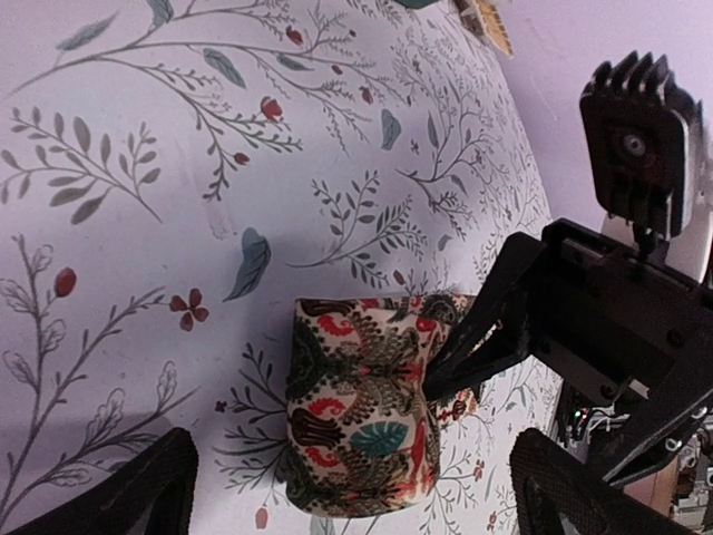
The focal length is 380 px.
<question>Determine the distance from the point at 133,185 to the point at 325,50.
(A) 9.3cm
(B) 6.5cm
(C) 4.5cm
(D) 13.4cm</question>
<answer>D</answer>
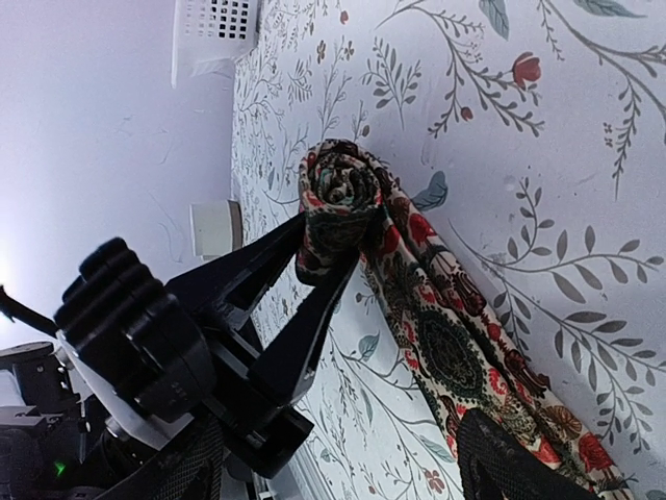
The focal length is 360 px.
<question>Determine the distance from the point at 348,434 to the point at 351,194.
(A) 37.8cm
(B) 19.3cm</question>
<answer>B</answer>
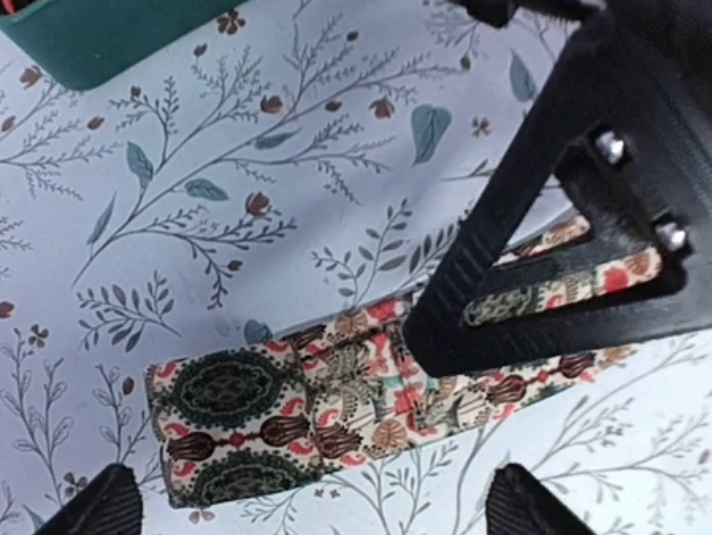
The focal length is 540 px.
<question>Determine the distance from the point at 658,329 to the point at 264,407.
(A) 13.3cm
(B) 22.2cm</question>
<answer>A</answer>
